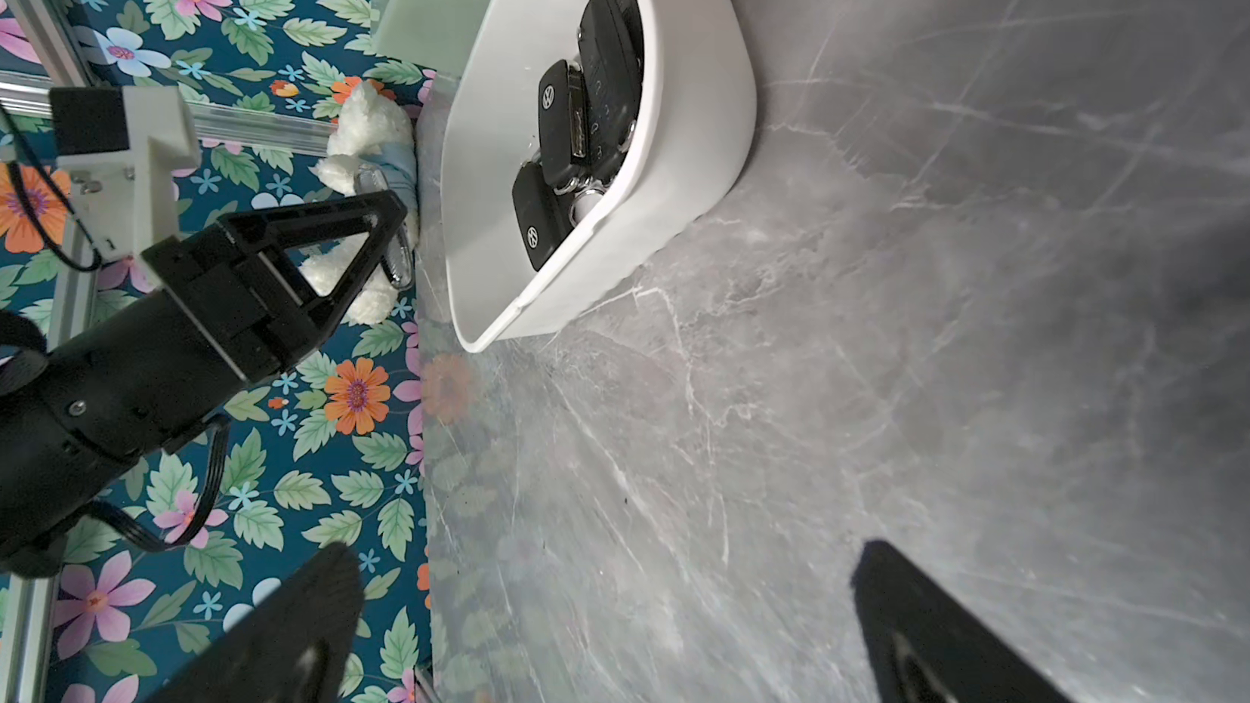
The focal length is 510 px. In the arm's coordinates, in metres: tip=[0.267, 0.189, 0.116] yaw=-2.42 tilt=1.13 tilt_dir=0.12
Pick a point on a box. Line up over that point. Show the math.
Box: at (692, 97)
Going straight down, the gripper lands at: (920, 482)
Error right in the image ≈ -0.041 m
Error up in the image ≈ 0.112 m
Image right, in the arm's axes = (cos(yaw), sin(yaw)) = (cos(-2.42), sin(-2.42)) = (-0.751, -0.661)
Image up, in the arm's axes = (-sin(yaw), cos(yaw)) = (0.661, -0.751)
Move = error right · image right + error up · image up = -0.041 · (-0.751, -0.661) + 0.112 · (0.661, -0.751) = (0.105, -0.057) m
New position = tip + move = (0.267, 0.189) + (0.105, -0.057) = (0.372, 0.132) m
Distance to move = √(0.105² + (-0.057)²) = 0.119 m
Lined up already (within 0.02 m)? 0.119 ≥ 0.02, so no
